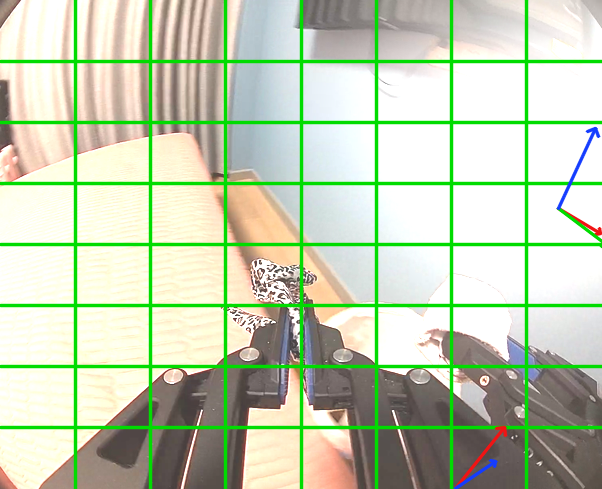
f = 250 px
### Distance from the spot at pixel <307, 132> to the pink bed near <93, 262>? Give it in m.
Roughly 0.932 meters.

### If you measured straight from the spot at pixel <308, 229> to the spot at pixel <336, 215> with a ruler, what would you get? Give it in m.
Roughly 0.245 meters.

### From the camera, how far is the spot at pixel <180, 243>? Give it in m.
Roughly 0.447 meters.

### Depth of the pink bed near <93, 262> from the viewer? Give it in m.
Roughly 0.362 meters.

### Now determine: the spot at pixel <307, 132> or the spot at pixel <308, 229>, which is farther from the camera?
The spot at pixel <308, 229>.

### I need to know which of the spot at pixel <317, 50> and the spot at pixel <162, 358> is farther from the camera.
The spot at pixel <317, 50>.

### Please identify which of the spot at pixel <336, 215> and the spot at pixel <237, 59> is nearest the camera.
The spot at pixel <336, 215>.

